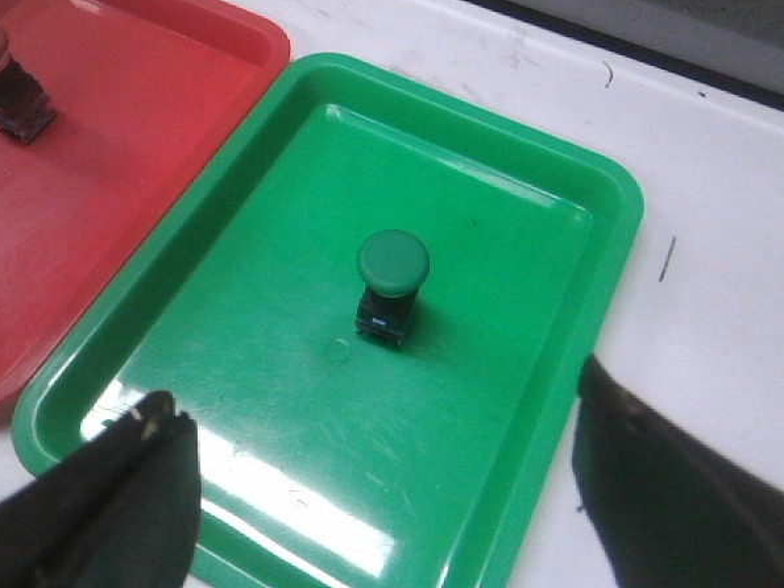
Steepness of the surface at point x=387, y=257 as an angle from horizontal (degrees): 2
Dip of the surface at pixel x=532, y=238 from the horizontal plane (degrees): 1
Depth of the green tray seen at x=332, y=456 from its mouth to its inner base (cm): 2.9
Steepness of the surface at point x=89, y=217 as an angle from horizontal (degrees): 1
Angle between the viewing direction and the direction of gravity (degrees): 27
